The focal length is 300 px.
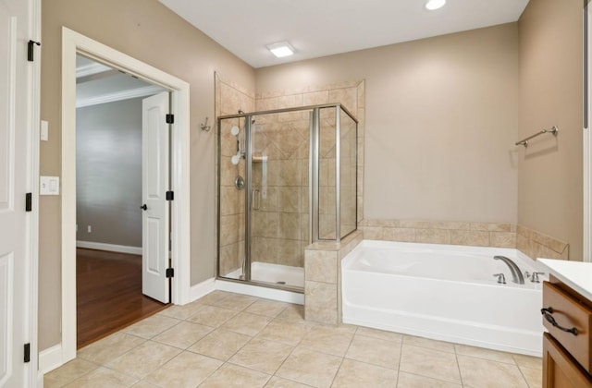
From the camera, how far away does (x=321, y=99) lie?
142 inches

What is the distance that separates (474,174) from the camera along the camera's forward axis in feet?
9.87

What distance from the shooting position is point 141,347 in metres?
2.06

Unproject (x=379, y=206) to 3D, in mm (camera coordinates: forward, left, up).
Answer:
(3363, -952, -142)

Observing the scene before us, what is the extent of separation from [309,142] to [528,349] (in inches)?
90.9

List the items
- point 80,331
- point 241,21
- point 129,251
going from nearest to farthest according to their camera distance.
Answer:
1. point 80,331
2. point 241,21
3. point 129,251

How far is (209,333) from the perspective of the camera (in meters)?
2.26

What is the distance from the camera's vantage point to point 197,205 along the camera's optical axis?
9.69 feet

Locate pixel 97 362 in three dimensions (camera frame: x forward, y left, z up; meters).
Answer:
(1.88, 1.26, -1.07)

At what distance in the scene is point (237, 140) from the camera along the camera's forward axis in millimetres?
3223

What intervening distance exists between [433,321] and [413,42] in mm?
2790

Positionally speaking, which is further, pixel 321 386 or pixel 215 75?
pixel 215 75

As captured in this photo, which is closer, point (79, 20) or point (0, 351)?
point (0, 351)

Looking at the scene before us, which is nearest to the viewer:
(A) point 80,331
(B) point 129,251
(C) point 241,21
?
(A) point 80,331

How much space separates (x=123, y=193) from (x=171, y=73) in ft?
10.6

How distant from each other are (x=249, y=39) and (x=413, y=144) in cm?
211

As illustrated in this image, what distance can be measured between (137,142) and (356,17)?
3.93 m

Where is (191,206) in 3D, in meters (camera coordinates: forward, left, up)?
(2.87, 1.02, -0.12)

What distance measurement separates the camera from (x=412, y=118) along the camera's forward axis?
322 centimetres

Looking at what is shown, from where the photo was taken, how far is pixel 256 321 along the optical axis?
2.48 metres

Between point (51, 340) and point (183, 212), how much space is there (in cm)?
128

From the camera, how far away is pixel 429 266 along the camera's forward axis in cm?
299
